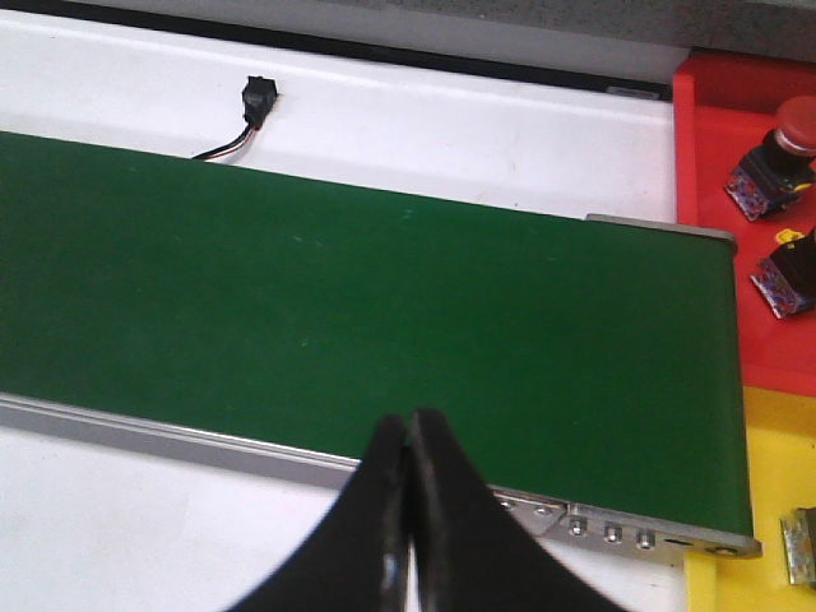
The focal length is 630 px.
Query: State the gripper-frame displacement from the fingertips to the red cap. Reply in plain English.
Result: 8.6 in right, 1.5 in up and 10.9 in forward to reach the red cap.
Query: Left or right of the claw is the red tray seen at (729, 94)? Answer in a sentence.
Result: The answer is right.
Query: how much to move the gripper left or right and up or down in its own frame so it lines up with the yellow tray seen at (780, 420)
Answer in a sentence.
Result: The alignment correction needed for the yellow tray seen at (780, 420) in the gripper's frame is 7.8 in right and 4.5 in down.
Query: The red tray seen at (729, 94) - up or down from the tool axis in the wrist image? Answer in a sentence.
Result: The answer is up.
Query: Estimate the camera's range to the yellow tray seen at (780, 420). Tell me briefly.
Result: About 13.4 in.
